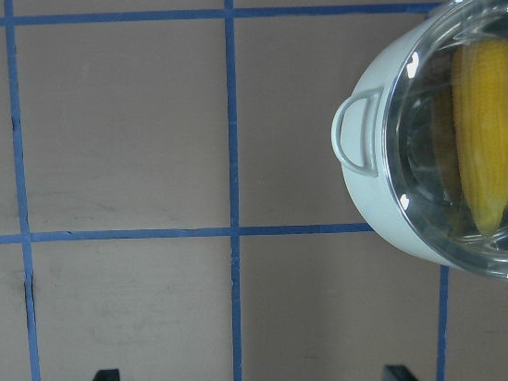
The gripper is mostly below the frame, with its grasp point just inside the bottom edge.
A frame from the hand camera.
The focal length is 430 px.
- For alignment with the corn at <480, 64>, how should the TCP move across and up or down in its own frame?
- Right 22.5 centimetres, then up 17.5 centimetres.
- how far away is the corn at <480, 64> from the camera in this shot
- 38.0 centimetres.
